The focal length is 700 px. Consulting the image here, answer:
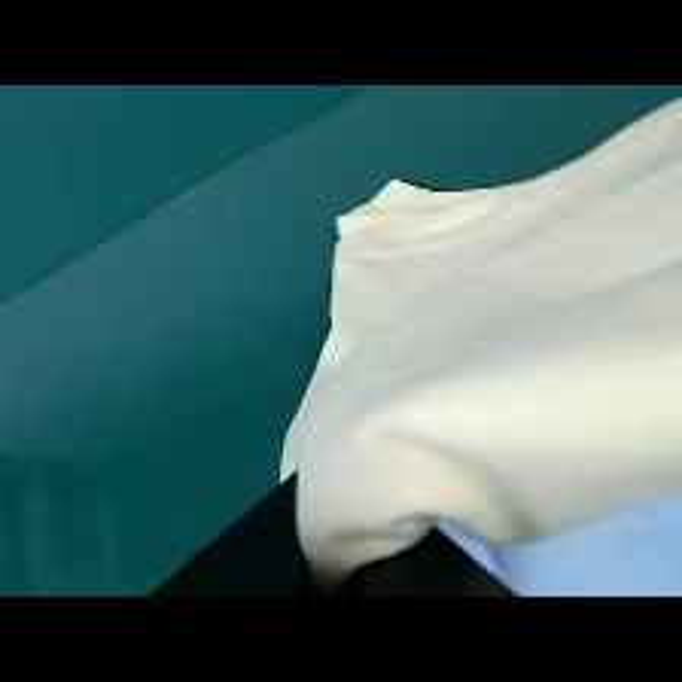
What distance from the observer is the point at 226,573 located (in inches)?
4.38

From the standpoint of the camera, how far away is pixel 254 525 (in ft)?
0.423
